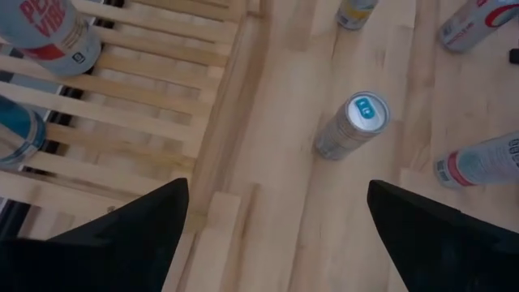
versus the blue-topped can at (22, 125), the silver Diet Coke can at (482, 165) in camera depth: farther
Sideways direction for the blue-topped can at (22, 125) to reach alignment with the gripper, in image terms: right.
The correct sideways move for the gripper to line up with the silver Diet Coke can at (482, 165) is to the right.
